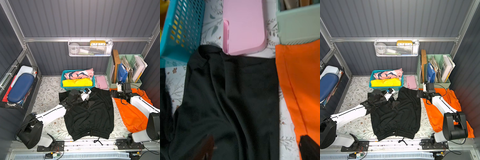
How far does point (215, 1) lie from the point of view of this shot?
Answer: 33.5 centimetres
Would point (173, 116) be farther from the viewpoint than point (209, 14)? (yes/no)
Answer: No
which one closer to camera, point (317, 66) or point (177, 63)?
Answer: Point (317, 66)
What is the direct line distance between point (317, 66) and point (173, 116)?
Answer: 32.9 centimetres
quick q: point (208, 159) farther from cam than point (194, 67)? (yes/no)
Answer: No
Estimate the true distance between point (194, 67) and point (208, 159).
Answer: 23.6 centimetres
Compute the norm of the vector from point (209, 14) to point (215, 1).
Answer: 4.1 centimetres
